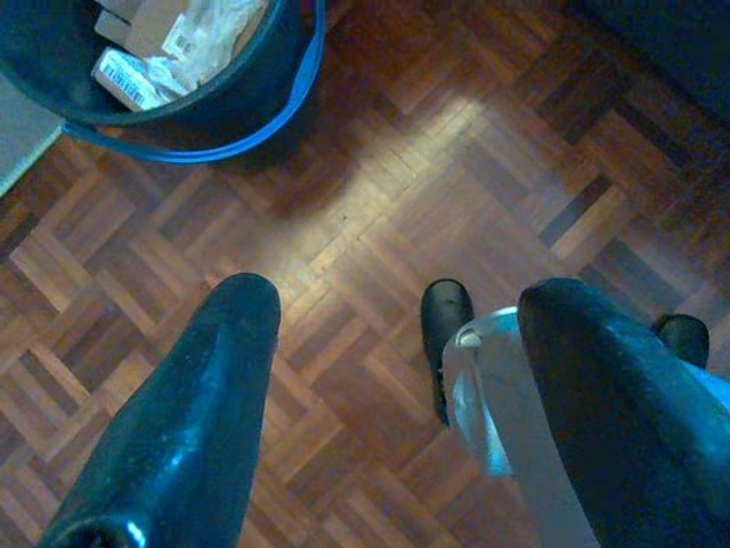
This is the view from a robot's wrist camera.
[INFO] the spot at pixel <395, 494> depth (from camera): 629mm
[INFO] greater camera distance (the spot at pixel <195, 64>, the spot at pixel <55, 501>): The spot at pixel <55, 501>
[INFO] viewer distance to the spot at pixel <29, 239>: 696mm
[INFO] the spot at pixel <695, 274>–the spot at pixel <274, 25> distance: 600mm
[INFO] depth to the spot at pixel <557, 244>: 619mm
[INFO] depth at the spot at pixel <695, 274>: 601mm
